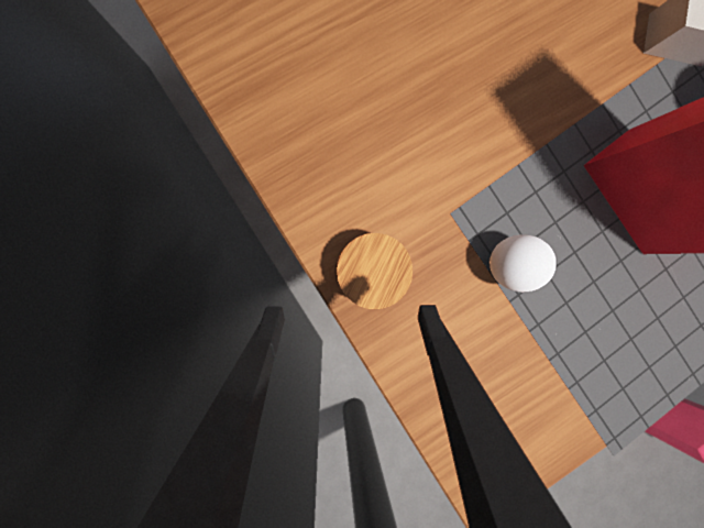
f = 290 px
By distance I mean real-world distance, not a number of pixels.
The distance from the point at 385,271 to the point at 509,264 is 3.2in.
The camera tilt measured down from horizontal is 85 degrees.
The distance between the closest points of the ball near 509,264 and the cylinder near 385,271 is 2.3in.
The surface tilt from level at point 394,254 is 0 degrees.
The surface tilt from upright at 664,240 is 0 degrees.
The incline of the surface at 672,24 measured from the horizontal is 90 degrees.
